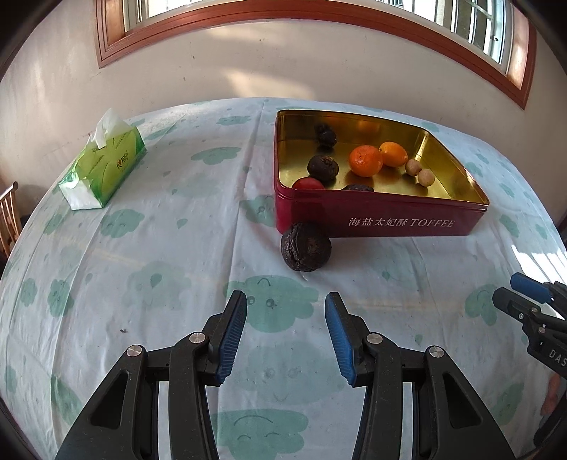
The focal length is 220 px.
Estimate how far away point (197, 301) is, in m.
0.150
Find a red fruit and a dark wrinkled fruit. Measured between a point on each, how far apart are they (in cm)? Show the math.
Red fruit: pixel (306, 182), depth ≈ 19.1 cm
Dark wrinkled fruit: pixel (306, 248), depth ≈ 15.4 cm
Gap in the image plane ≈ 5.7 cm
Depth gap = 19.1 − 15.4 = 3.7 cm
Straight-line distance = √(gap in the image plane² + depth gap²) = √(5.7² + 3.7²) = 6.8 cm
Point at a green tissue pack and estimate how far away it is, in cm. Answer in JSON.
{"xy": [113, 150], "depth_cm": 21.6}
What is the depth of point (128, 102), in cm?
48.3
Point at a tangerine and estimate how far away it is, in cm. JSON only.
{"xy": [365, 159], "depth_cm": 22.3}
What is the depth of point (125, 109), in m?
0.503
